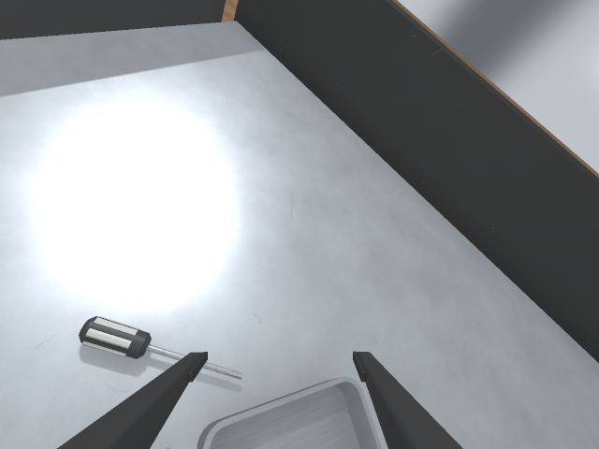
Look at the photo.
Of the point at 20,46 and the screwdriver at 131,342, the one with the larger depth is the point at 20,46.
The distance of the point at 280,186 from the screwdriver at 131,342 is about 0.213 m.
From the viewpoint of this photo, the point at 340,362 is 0.270 m away.
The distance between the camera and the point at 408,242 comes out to 0.391 m.
